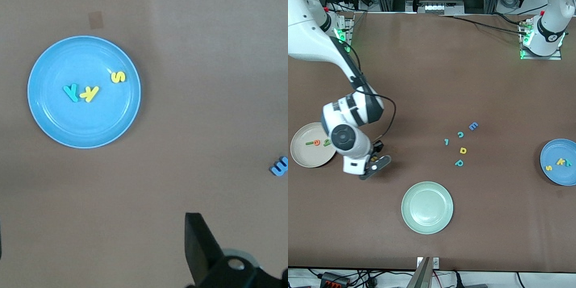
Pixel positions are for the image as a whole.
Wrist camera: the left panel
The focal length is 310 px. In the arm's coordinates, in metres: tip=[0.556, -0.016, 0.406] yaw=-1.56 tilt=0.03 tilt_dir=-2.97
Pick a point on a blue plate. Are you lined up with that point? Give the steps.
Blue plate: at (84, 91)
Spot straight below the gripper: (107, 110)
Offset right in the picture ≈ -0.041 m
Offset up in the picture ≈ 0.034 m
Picture right, in the arm's axes = (cos(yaw), sin(yaw)) = (cos(-1.56), sin(-1.56)) = (0.011, -1.000)
Picture up, in the arm's axes = (-sin(yaw), cos(yaw)) = (1.000, 0.011)
Move = offset right × picture right + offset up × picture up = -0.041 × (0.011, -1.000) + 0.034 × (1.000, 0.011) = (0.034, 0.041) m
New position = tip + move = (0.556, -0.016) + (0.034, 0.041) = (0.590, 0.025) m
Distance to move = √(0.034² + 0.041²) = 0.053 m
Lined up (within 0.02 m)? 0.053 ≥ 0.02, so no
